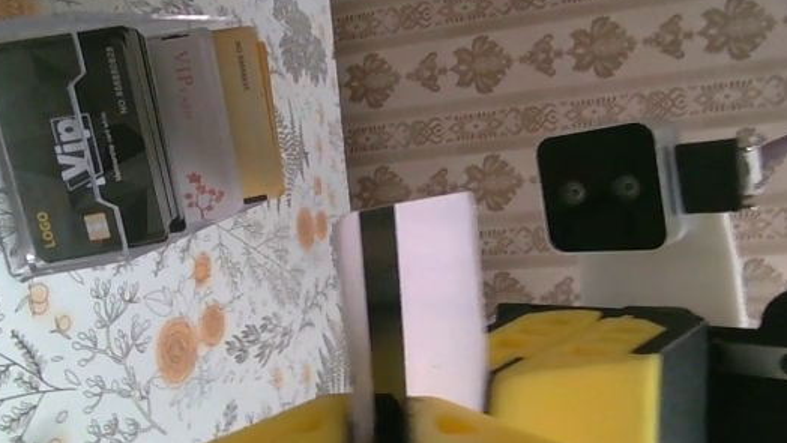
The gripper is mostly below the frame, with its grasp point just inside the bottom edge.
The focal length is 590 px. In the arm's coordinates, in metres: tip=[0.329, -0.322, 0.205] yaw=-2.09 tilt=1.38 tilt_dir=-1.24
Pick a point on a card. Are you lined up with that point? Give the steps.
Card: pixel (424, 299)
Where the gripper would land if it went straight down: left of the picture
Offset right in the picture: about 0.000 m
Offset up in the picture: about 0.020 m
Picture right, in the arm's axes = (cos(yaw), sin(yaw)) = (cos(-2.09), sin(-2.09)) = (-0.496, -0.868)
Picture up, in the arm's axes = (-sin(yaw), cos(yaw)) = (0.868, -0.496)
Move = offset right * picture right + offset up * picture up = 0.000 * (-0.496, -0.868) + 0.020 * (0.868, -0.496) = (0.017, -0.010) m
Target = tip + move = (0.329, -0.322) + (0.017, -0.010) = (0.346, -0.332) m
Length of the move = sqrt(0.017^2 + (-0.010)^2) = 0.01972 m
Lined up (within 0.02 m)? 0.01972 < 0.02, so yes
